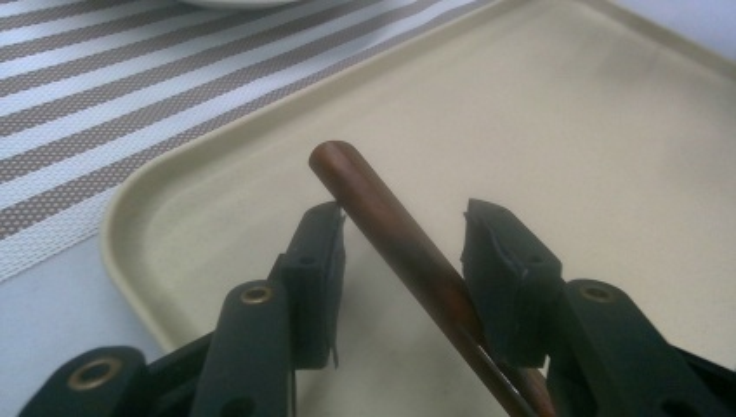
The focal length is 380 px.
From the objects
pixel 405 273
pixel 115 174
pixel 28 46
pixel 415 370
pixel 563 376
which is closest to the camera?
pixel 563 376

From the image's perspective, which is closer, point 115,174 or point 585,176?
point 115,174

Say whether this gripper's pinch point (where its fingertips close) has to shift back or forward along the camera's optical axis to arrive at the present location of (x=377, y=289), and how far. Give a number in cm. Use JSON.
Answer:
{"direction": "forward", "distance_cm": 1.9}

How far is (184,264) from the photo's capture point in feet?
0.410

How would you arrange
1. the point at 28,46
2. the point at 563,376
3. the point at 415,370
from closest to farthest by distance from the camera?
1. the point at 563,376
2. the point at 415,370
3. the point at 28,46

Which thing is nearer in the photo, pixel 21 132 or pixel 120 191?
pixel 120 191

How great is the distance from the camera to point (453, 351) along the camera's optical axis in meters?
0.124

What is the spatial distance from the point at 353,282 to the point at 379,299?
0.011m

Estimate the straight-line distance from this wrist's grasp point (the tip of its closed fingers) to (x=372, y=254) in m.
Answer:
0.028

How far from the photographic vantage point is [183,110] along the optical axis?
0.555 ft

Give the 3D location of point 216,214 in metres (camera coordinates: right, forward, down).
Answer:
(-0.056, 0.138, 0.002)

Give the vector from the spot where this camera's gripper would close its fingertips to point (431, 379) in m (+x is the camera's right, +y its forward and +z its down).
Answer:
(0.010, 0.005, 0.046)

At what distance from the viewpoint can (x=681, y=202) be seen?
7.40 inches

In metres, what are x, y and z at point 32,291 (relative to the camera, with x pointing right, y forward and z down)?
(-0.104, 0.115, 0.025)

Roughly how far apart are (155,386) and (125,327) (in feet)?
0.223

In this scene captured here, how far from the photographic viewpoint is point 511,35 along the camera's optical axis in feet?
0.844

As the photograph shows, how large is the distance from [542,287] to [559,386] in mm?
18

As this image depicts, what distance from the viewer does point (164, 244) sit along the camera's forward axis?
0.419 ft

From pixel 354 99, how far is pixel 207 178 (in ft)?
0.270

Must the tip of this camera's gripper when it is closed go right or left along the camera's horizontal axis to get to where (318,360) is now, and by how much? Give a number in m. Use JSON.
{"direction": "left", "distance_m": 0.019}

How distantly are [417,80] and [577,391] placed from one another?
177 mm

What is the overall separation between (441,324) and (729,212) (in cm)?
19.5

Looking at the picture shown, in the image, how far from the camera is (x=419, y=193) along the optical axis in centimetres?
16.1

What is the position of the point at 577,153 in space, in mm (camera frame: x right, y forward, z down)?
(109, 196, -29)

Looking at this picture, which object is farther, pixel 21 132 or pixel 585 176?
pixel 585 176

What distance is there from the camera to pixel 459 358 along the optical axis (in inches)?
4.86

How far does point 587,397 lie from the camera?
61mm
